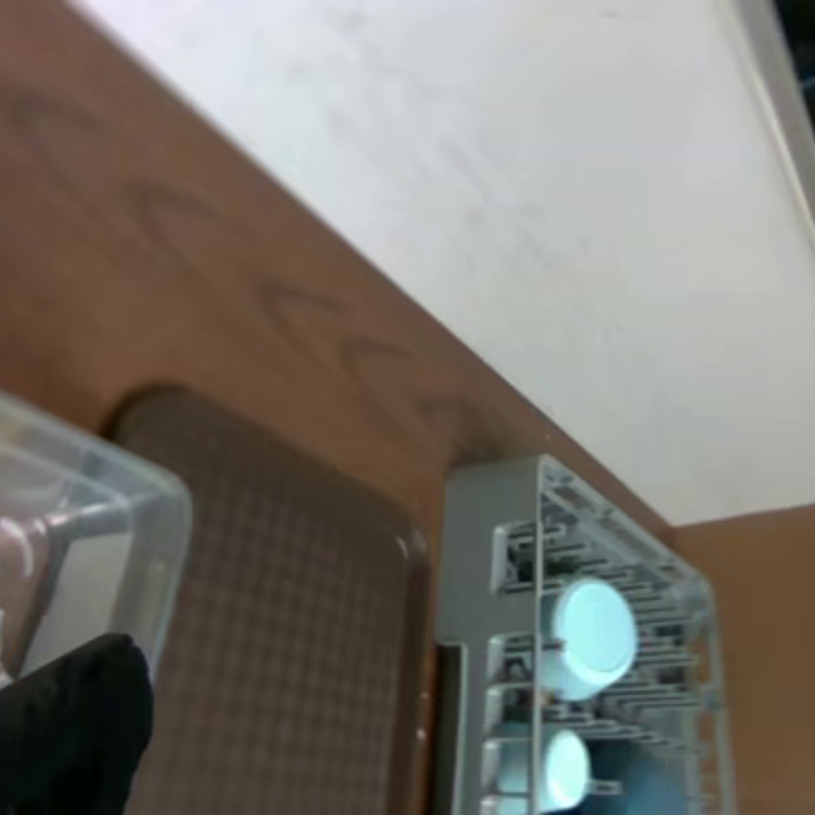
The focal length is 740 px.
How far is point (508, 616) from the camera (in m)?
0.61
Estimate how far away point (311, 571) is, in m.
0.53
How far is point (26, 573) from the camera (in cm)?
36.7
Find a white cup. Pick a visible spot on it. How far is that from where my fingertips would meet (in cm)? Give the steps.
Where the fingertips would meet: at (480, 669), depth ≈ 9.5 cm
White cup: at (589, 630), depth ≈ 67.3 cm
Ahead = object depth − fingertip depth = 67.3 − 9.5 = 57.8 cm
Right of the fingertips ≈ 9.4 cm
Down from the fingertips ≈ 16.8 cm
Straight-line distance = √(ahead² + right² + down²) = √(57.8² + 9.4² + 16.8²) = 60.9 cm
